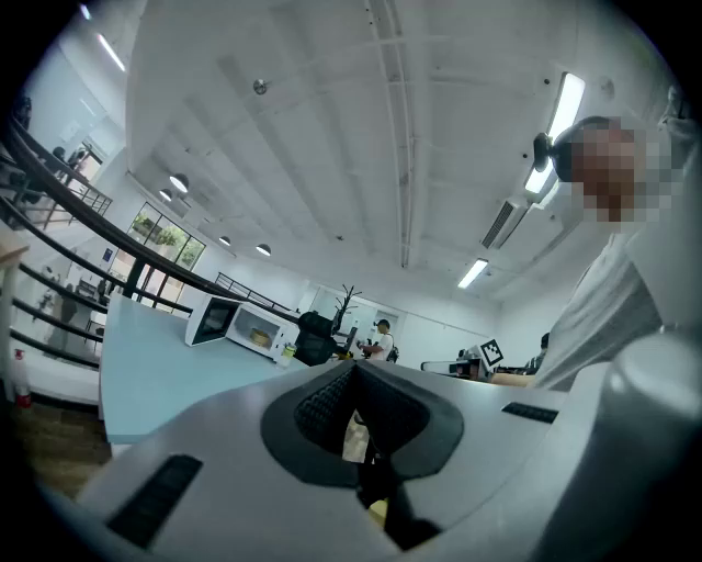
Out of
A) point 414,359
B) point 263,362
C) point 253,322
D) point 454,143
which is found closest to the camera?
point 263,362

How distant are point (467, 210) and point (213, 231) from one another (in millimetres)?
8466

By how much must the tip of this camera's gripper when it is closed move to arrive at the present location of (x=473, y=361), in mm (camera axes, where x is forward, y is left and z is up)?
(182, -250, -125)

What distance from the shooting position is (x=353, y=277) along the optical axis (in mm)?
5370

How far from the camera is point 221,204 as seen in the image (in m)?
5.004

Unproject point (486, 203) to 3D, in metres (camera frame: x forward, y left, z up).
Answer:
(2.128, -2.140, 1.229)

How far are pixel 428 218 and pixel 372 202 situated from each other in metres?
1.224

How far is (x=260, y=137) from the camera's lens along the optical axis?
2.562 meters

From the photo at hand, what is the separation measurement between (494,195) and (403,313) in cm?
359.0

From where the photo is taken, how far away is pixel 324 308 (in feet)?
17.375

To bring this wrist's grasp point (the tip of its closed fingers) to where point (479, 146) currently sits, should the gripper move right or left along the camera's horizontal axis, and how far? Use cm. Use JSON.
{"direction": "right", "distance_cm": 160.0}

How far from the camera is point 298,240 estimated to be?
6246 mm

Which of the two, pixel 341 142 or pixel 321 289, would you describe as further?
pixel 321 289

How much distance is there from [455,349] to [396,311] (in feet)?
6.501

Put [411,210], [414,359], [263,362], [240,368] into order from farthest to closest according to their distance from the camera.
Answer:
[414,359] > [411,210] > [263,362] > [240,368]

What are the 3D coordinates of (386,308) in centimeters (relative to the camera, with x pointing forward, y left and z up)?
(481.8, -95.9, -88.1)

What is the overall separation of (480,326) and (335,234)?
520.5cm

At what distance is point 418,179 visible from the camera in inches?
87.69

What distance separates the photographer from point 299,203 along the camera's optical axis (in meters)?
4.344

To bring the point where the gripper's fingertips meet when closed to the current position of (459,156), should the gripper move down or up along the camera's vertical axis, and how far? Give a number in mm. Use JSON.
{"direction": "up", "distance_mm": 1741}

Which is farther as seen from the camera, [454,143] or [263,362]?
[454,143]

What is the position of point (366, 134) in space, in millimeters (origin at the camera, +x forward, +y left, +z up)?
(2038, -191, 2200)

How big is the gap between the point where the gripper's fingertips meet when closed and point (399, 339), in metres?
4.728

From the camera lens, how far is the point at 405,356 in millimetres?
4163

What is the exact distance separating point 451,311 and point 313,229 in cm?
504.7

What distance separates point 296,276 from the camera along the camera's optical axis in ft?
18.763

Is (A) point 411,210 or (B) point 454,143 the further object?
(A) point 411,210
